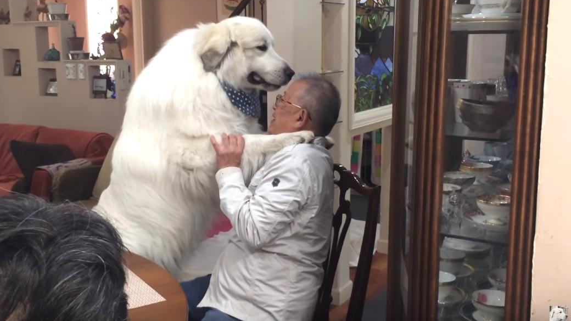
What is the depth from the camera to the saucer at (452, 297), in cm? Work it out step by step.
Opposite edges: (441, 306), (461, 288)
Real span parallel to the image plane ≈ 7.3 cm
Span in pixels = √((461 − 441)² + (306 − 288)²) = 27 px
Focal length ≈ 550 px
Distance from the camera = focal length × real span / span in pixels = 550 × 7.3 / 27 = 148.7 cm
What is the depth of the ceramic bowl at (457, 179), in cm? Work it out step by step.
Opposite edges: (443, 174), (473, 183)
Real span parallel to the image plane ≈ 8.5 cm
Span in pixels = √((473 − 443)² + (183 − 174)²) = 31 px
Distance from the camera = focal length × real span / span in pixels = 550 × 8.5 / 31 = 150.8 cm
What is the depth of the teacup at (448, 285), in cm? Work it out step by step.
Opposite edges: (442, 271), (441, 300)
Real span parallel to the image plane ≈ 7.9 cm
Span in pixels = √((442 − 441)² + (300 − 271)²) = 29 px
Distance from the camera = focal length × real span / span in pixels = 550 × 7.9 / 29 = 149.8 cm
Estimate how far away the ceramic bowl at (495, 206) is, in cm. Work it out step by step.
Opposite edges: (476, 203), (510, 203)
Real span parallel to the image plane ≈ 8.6 cm
Span in pixels = 510 − 476 = 34 px
Distance from the camera = focal length × real span / span in pixels = 550 × 8.6 / 34 = 139.1 cm
